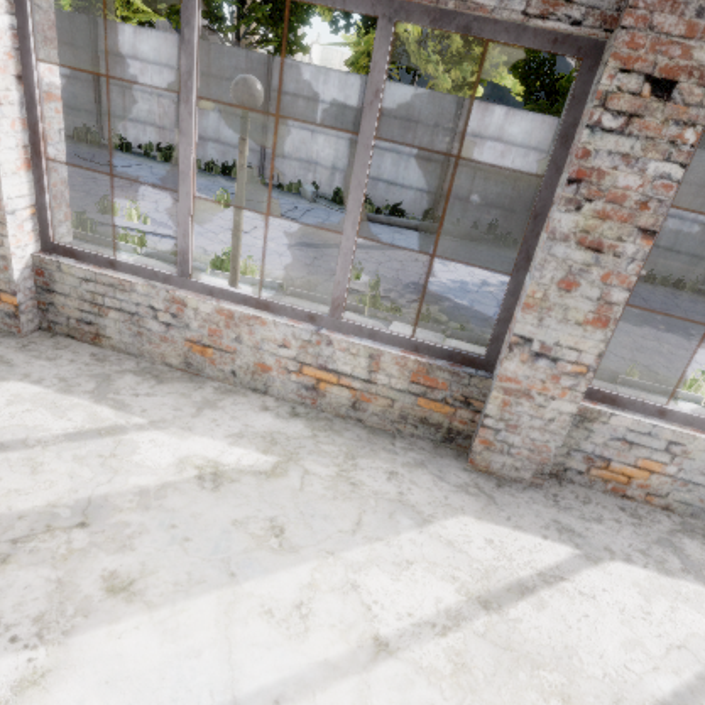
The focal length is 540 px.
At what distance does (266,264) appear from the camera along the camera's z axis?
11.4 metres

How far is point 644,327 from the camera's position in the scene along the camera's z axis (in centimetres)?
1227

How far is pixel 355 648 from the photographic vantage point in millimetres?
2630

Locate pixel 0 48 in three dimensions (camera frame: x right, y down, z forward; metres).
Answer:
(-2.42, -2.08, 3.96)

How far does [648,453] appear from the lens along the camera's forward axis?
3.95 meters

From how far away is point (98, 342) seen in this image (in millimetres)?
4830

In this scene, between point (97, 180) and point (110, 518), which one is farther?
point (97, 180)

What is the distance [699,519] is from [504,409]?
5.99ft

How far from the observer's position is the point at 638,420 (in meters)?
3.88

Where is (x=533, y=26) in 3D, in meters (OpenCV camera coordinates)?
(1.06, -1.88, 3.25)

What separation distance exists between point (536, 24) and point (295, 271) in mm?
8470

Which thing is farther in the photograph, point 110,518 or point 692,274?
point 692,274

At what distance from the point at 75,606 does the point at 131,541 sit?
45 centimetres

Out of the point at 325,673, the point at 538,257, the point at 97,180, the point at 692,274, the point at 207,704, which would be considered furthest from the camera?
the point at 692,274

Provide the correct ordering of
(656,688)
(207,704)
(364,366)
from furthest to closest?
(364,366)
(656,688)
(207,704)

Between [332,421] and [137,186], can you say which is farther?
[137,186]

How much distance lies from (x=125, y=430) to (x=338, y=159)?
15.9 metres

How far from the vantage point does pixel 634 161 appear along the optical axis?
3.11m

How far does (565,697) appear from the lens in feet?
8.42

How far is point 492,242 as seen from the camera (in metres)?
17.2

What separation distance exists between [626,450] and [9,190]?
508 centimetres

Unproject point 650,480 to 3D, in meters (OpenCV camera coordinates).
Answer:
(2.30, 1.00, 4.04)

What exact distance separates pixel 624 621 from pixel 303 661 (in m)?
1.93
